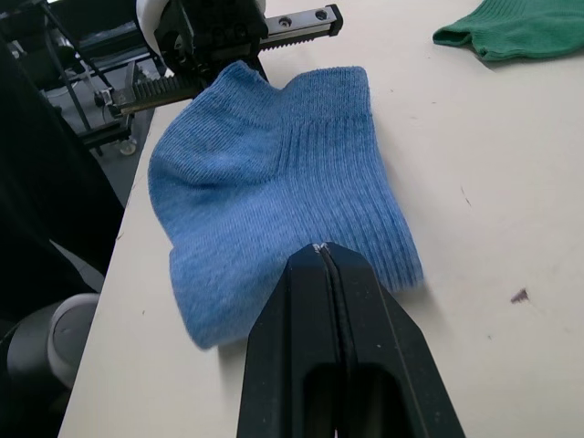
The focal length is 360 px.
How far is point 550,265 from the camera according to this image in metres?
0.130

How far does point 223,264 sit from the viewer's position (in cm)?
12.1

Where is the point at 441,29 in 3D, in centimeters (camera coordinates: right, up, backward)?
(10.5, 13.3, -25.1)

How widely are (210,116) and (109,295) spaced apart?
9.4 centimetres

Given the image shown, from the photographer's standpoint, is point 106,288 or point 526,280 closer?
point 526,280

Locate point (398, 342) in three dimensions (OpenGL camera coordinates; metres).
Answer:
(0.018, -0.022, -0.062)

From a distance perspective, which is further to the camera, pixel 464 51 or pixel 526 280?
pixel 464 51

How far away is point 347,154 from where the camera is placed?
141mm

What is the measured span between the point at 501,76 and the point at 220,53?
0.552 feet

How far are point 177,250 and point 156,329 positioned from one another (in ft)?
0.141

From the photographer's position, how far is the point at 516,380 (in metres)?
0.107

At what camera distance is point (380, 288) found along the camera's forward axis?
0.240 feet

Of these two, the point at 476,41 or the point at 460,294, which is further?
the point at 476,41

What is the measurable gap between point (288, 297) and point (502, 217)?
0.118m

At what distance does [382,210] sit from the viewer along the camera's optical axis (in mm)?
124

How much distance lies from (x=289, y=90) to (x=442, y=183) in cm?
8.2

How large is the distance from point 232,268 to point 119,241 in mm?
99

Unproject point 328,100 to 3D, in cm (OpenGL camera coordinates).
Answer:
(1.5, 4.9, -15.1)

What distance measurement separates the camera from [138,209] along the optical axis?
0.202 metres

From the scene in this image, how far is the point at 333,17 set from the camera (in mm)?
176

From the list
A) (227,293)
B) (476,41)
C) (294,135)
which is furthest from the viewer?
(476,41)

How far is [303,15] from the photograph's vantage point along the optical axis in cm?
17.5

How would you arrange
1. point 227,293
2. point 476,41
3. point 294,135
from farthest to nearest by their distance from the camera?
point 476,41 → point 294,135 → point 227,293
